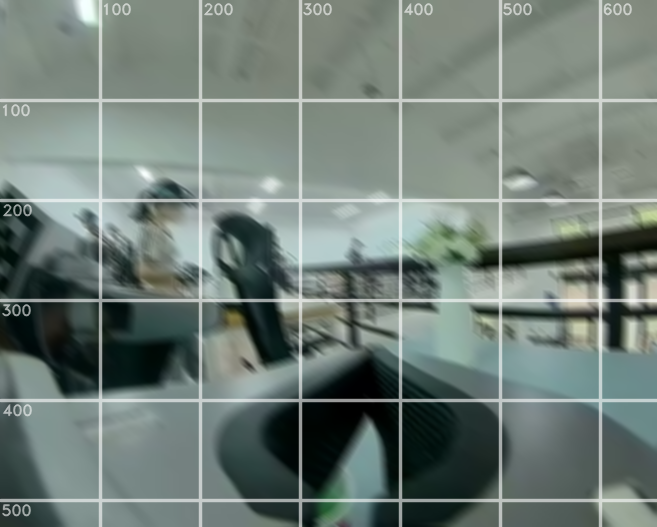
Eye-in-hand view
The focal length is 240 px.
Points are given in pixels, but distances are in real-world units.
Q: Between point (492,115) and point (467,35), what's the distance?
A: 1.83 m
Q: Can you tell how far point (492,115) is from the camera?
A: 3.19 m
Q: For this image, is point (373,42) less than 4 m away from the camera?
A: yes
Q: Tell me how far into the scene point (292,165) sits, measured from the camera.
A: 3.09 m
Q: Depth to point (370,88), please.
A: 2.18 m
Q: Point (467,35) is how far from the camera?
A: 1.88 m
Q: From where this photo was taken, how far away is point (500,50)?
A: 1.88 m
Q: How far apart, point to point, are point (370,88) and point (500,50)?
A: 1.96 m
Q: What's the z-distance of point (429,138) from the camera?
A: 4.03 m
